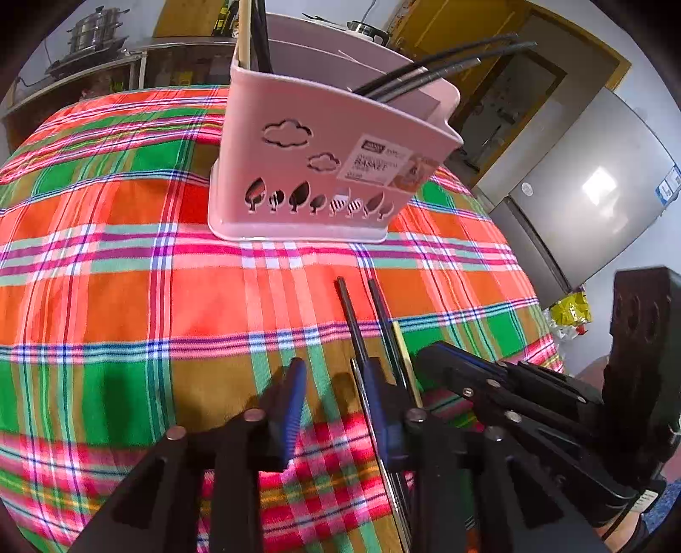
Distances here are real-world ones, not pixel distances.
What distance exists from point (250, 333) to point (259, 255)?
5.4 cm

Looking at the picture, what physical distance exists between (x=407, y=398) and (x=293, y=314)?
3.29 inches

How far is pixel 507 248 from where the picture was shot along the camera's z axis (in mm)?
311

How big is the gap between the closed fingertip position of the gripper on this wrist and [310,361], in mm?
17

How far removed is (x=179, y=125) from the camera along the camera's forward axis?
0.18m

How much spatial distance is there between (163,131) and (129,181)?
0.08m

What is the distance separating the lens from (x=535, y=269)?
82.7 centimetres

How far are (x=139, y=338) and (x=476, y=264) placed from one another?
30.2cm

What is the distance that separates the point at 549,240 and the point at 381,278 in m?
1.00

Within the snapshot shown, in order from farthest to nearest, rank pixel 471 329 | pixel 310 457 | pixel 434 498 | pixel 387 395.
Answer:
pixel 471 329 > pixel 310 457 > pixel 387 395 > pixel 434 498

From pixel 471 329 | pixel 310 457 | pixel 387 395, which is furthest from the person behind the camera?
pixel 471 329

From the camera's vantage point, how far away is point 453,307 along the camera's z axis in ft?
0.69

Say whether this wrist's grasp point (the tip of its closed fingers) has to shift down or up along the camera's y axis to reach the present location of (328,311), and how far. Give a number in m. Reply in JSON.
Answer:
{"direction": "up", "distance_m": 0.026}

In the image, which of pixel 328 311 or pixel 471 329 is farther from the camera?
pixel 471 329

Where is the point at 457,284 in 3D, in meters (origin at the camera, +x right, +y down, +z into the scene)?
(0.111, -0.012, 0.226)

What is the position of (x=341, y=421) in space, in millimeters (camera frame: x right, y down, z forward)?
(2, 66, 129)

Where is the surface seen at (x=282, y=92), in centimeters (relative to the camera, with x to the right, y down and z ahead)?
(-2.4, -8.9, 8.5)

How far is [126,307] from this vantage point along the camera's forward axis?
10.9cm

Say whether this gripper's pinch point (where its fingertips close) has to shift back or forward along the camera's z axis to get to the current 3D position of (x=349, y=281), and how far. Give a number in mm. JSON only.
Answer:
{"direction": "forward", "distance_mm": 48}

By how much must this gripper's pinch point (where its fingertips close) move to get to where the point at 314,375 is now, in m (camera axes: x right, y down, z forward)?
(-0.012, 0.007, 0.006)

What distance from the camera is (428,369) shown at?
138mm

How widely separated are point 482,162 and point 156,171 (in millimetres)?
4175

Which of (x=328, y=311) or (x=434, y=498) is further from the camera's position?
(x=328, y=311)

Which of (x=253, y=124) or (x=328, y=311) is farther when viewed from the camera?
(x=328, y=311)

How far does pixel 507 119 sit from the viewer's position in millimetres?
2513

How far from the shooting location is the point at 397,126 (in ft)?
0.38

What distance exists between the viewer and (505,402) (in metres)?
0.09
